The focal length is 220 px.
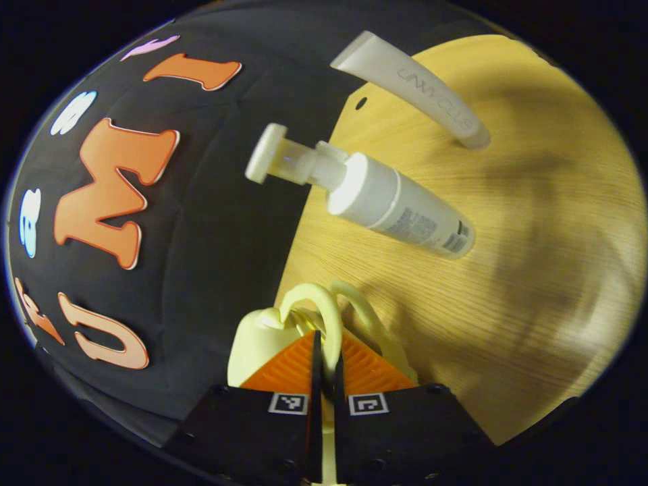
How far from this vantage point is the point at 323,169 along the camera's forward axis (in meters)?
0.140

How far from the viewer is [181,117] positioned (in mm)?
392

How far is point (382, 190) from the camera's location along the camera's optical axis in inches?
5.51

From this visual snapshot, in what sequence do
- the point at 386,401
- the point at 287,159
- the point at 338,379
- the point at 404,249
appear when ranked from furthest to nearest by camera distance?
the point at 404,249
the point at 287,159
the point at 338,379
the point at 386,401

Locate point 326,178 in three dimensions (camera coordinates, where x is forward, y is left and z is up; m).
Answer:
(0.144, -0.002, 0.051)

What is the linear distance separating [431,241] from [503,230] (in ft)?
0.301

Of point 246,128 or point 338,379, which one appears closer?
point 338,379

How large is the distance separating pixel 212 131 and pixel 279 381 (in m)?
0.628

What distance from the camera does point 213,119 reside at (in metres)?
0.442

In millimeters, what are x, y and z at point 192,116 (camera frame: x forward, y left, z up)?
(406, 357, 391)

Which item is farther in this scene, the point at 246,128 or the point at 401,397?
the point at 246,128

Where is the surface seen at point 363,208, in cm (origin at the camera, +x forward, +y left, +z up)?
(14.5, -2.7, 2.7)

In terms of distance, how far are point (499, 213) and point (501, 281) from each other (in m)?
0.084

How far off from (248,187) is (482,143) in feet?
1.997

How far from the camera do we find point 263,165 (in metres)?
0.118

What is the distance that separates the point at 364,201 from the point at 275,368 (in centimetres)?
12.6

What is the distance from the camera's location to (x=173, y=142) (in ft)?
1.416

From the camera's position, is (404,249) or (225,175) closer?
(404,249)

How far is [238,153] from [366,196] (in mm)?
532

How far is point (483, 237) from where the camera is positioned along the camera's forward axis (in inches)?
7.49

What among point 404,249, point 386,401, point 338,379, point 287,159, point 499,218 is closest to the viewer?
point 386,401

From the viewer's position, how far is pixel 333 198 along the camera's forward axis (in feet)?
0.514

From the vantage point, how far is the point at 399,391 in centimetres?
6.2
